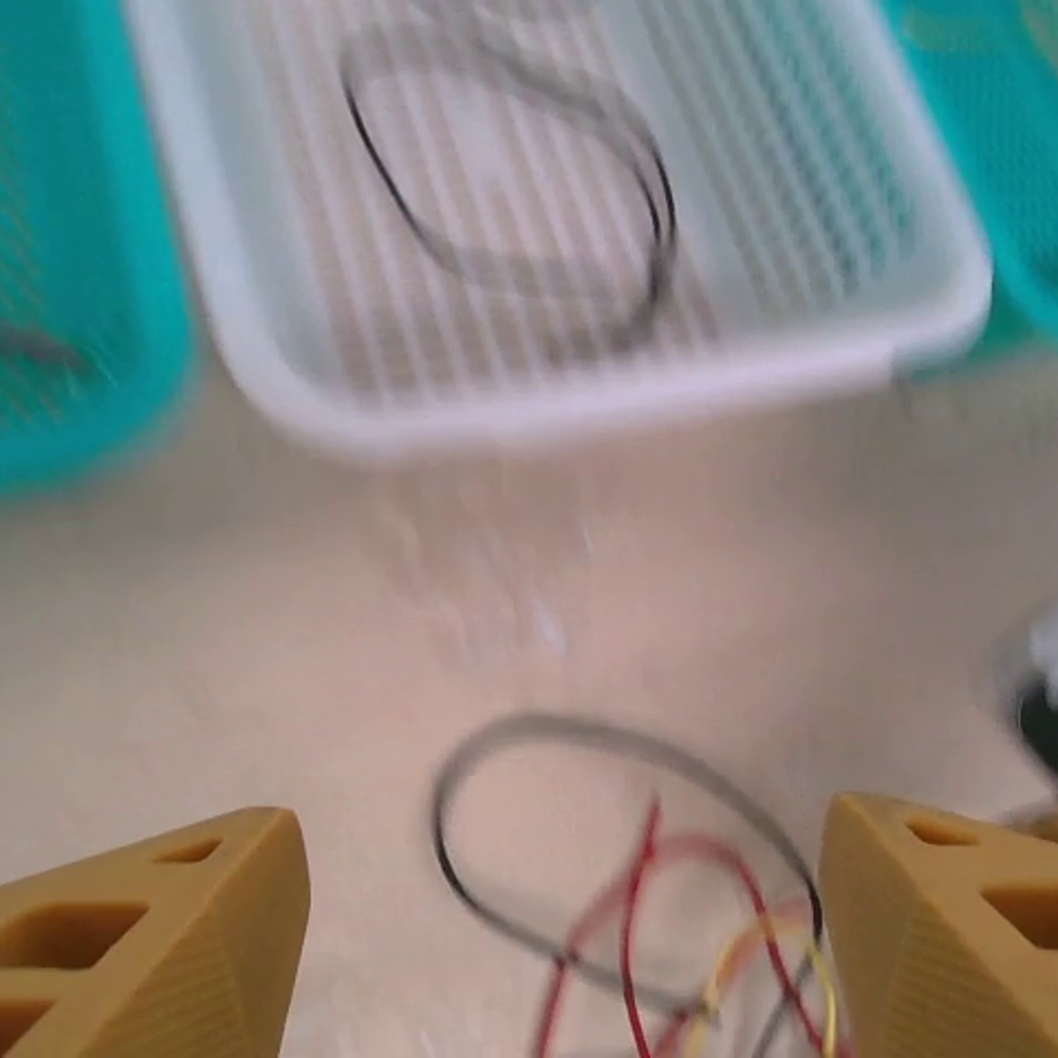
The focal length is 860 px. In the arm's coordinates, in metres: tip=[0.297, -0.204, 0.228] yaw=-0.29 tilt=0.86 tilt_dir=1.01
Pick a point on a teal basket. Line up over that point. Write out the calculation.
Teal basket: at (20, 314)
Going straight down, the gripper lands at: (359, 840)
Gap right in the picture ~ -0.136 m
Gap up in the picture ~ 0.175 m
Picture right, in the arm's axes = (cos(yaw), sin(yaw)) = (cos(-0.29), sin(-0.29)) = (0.958, -0.286)
Picture up, in the arm's axes = (-sin(yaw), cos(yaw)) = (0.286, 0.958)
Move = gap right * picture right + gap up * picture up = -0.136 * (0.958, -0.286) + 0.175 * (0.286, 0.958) = (-0.080, 0.207) m
Goal = tip + move = (0.297, -0.204) + (-0.080, 0.207) = (0.217, 0.003) m
Length of the move = sqrt((-0.080)**2 + 0.207**2) = 0.222 m
Lined up to begin with (within 0.02 m)? 0.222 >= 0.02, so no
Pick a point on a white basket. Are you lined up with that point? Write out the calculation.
White basket: at (834, 263)
Going straight down, the gripper lands at: (359, 840)
Gap right in the picture ~ 0.164 m
Gap up in the picture ~ 0.222 m
Picture right, in the arm's axes = (cos(yaw), sin(yaw)) = (cos(-0.29), sin(-0.29)) = (0.958, -0.286)
Picture up, in the arm's axes = (-sin(yaw), cos(yaw)) = (0.286, 0.958)
Move = gap right * picture right + gap up * picture up = 0.164 * (0.958, -0.286) + 0.222 * (0.286, 0.958) = (0.221, 0.166) m
Goal = tip + move = (0.297, -0.204) + (0.221, 0.166) = (0.518, -0.038) m
Length of the move = sqrt(0.221**2 + 0.166**2) = 0.276 m
Lined up (within 0.02 m)? 0.276 >= 0.02, so no
